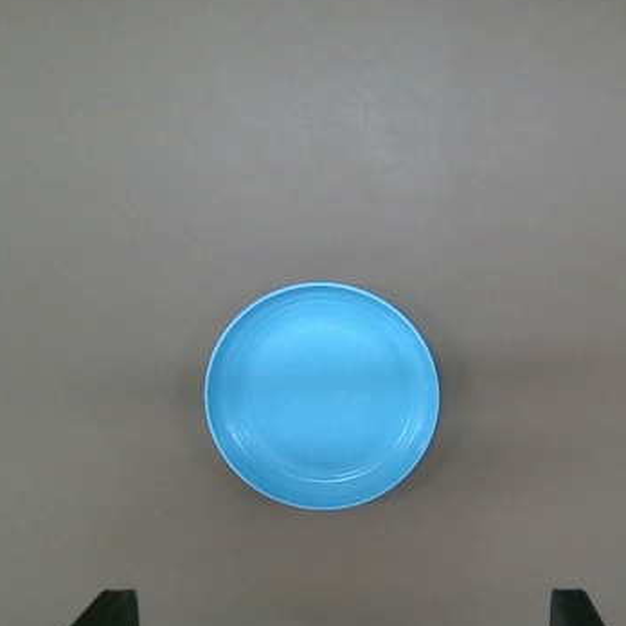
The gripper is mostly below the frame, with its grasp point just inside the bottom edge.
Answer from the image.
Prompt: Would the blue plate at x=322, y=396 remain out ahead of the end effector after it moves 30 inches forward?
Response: no

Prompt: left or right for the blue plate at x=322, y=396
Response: left

